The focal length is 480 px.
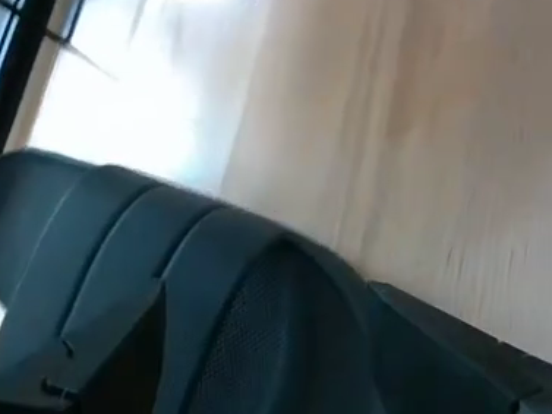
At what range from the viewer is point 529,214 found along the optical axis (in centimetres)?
14.6

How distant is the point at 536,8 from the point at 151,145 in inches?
6.56

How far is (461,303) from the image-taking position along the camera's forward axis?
147 millimetres

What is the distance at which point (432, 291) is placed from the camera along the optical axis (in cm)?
15.2

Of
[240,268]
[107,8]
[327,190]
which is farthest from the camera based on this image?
[107,8]

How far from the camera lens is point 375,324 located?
0.327 feet

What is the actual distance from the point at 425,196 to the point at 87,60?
0.23 m

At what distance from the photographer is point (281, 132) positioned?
0.651ft

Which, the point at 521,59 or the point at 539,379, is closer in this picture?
the point at 539,379

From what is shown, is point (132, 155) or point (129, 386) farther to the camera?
point (132, 155)

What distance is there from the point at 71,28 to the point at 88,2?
21mm

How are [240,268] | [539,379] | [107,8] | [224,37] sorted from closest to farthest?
[539,379], [240,268], [224,37], [107,8]

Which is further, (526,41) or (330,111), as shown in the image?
(330,111)

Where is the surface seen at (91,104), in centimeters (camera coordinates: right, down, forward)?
(-10.8, -6.0, 27.0)

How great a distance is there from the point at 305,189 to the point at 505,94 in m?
0.07

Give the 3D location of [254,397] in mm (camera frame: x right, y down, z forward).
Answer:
(-6, 54, 132)

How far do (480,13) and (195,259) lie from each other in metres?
0.13

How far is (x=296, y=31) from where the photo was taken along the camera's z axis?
0.21 metres

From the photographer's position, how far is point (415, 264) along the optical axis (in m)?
0.16

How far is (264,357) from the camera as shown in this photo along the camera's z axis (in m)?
0.14

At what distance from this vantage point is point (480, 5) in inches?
6.83

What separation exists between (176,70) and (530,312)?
0.19 meters

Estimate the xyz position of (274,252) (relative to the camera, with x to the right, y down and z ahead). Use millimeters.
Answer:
(-1, 14, 142)
